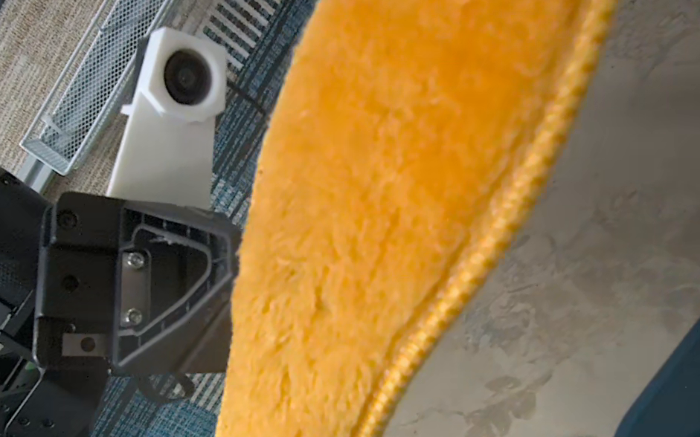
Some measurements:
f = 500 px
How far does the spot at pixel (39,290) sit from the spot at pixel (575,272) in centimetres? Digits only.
34.1
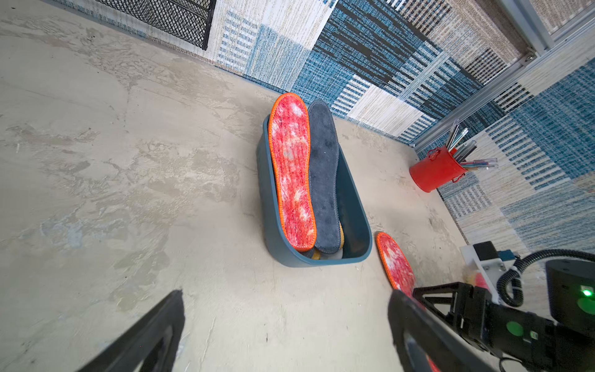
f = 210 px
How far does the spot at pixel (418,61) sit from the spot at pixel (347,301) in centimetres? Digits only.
58.3
